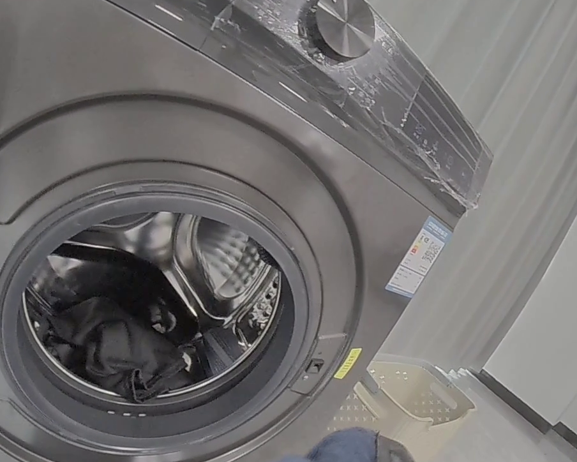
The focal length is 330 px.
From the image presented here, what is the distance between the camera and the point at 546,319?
1.849m

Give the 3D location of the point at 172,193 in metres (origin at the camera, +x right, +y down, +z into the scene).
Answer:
(-0.093, -0.031, 0.264)

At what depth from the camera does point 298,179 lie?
30.6cm

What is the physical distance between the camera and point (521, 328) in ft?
6.456

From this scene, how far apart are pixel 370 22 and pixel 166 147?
19.2cm

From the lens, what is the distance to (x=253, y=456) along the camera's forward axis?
1.404 ft

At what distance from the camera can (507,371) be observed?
195.2cm

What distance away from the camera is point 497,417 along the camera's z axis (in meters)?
1.587

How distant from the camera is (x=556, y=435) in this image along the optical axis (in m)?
1.604

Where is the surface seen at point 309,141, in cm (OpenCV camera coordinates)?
(1.7, -7.8, 28.6)

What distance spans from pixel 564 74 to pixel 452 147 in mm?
1562

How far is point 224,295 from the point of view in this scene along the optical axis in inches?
26.41

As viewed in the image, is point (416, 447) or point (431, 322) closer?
point (416, 447)

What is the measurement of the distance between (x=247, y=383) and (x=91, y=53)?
1.280 ft

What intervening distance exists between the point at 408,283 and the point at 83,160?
0.382m

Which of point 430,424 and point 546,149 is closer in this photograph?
point 430,424

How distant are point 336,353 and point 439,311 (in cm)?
129.4

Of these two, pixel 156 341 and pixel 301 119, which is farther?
pixel 156 341

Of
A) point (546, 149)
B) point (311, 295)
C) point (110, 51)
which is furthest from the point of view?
point (546, 149)

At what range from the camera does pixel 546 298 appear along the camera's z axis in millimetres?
1898

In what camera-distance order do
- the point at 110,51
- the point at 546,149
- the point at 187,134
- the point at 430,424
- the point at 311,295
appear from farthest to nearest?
the point at 546,149, the point at 430,424, the point at 311,295, the point at 187,134, the point at 110,51

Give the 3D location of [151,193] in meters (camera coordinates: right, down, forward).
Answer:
(-0.107, -0.030, 0.258)

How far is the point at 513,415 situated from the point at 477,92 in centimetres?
209.3
